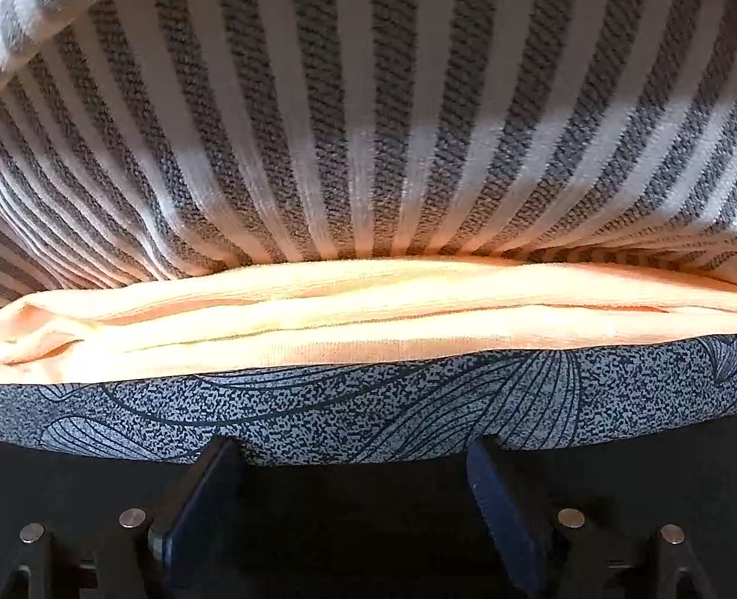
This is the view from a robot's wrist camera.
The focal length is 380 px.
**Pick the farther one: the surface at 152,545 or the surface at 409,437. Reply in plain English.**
The surface at 409,437 is the more distant one.

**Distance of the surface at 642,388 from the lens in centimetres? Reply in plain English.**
11.7 centimeters.

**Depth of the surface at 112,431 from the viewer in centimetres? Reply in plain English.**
Roughly 12.5 centimeters.

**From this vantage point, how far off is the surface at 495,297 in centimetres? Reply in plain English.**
Maybe 11.8 centimeters.

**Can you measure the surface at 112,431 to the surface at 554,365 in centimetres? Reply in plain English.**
My estimate is 17.7 centimeters.

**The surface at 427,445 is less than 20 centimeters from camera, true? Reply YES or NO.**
YES

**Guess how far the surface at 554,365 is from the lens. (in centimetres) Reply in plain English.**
Roughly 12.2 centimeters.

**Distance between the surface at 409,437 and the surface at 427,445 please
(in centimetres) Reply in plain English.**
Estimated: 0.7 centimeters.

